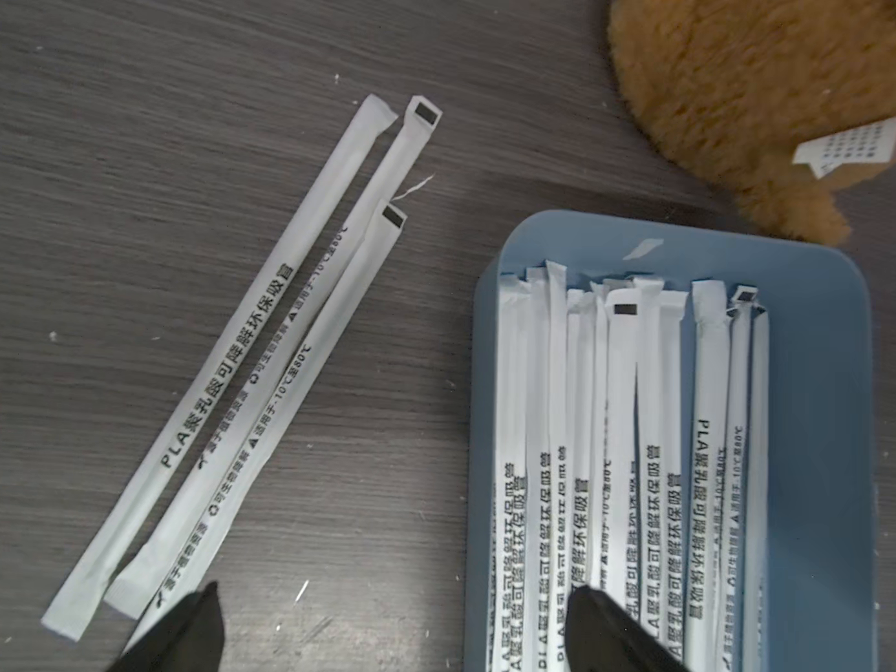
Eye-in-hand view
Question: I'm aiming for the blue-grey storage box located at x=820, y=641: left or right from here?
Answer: Right, no doubt.

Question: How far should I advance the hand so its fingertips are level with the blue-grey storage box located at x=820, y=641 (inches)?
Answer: 2.6 in in the pointing direction.

